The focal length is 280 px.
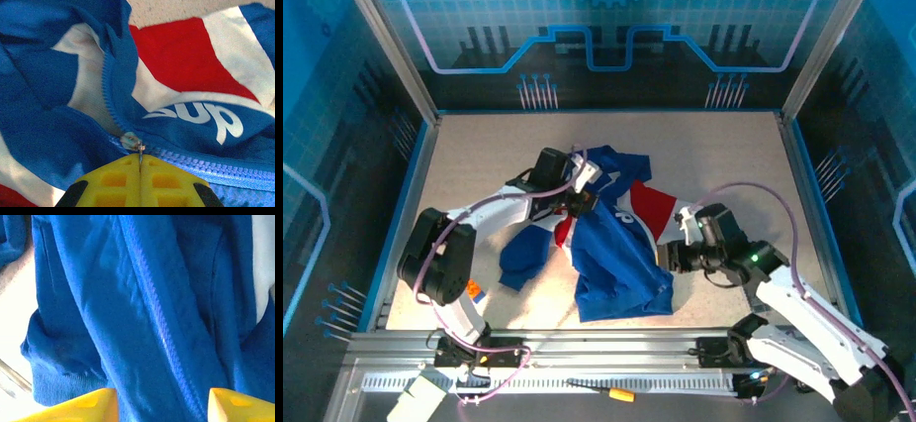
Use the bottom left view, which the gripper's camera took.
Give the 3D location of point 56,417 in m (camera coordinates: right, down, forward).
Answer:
(-0.020, 0.025, 0.075)

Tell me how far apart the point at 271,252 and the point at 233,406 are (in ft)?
0.41

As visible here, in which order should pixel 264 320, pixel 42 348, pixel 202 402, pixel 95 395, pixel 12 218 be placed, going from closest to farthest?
pixel 95 395, pixel 202 402, pixel 264 320, pixel 42 348, pixel 12 218

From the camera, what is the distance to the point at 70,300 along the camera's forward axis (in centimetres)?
25.4

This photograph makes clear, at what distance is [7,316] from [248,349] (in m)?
0.31

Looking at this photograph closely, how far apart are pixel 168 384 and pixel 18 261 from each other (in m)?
0.30

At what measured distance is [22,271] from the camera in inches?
14.47

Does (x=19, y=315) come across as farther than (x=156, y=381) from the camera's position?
Yes

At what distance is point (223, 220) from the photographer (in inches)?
6.74

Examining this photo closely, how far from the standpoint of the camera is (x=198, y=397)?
0.470 feet

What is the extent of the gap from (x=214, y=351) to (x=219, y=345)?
1.1cm

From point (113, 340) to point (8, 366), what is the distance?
271mm

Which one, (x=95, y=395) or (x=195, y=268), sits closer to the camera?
(x=95, y=395)

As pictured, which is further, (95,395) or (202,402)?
(202,402)

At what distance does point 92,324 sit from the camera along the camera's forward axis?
0.16 metres

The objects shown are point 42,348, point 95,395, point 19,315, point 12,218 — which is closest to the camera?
point 95,395

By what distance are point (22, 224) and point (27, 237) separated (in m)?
0.03

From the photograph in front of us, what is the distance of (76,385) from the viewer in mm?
257

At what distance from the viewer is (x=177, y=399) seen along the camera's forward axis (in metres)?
0.15

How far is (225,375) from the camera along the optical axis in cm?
16.1

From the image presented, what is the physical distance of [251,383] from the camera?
0.548ft

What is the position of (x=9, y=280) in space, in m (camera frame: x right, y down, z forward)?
(-0.167, -0.050, 0.382)

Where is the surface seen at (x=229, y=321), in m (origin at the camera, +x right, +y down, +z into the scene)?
(0.054, 0.002, 0.165)
